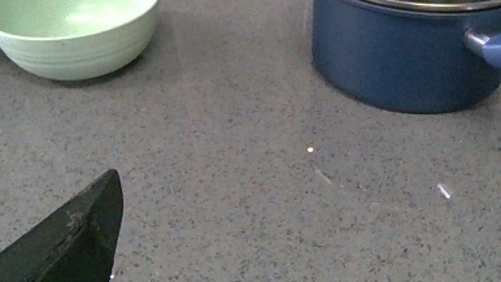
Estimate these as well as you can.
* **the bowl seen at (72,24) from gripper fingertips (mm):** 417
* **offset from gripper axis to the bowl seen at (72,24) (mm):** left by 198, down by 127
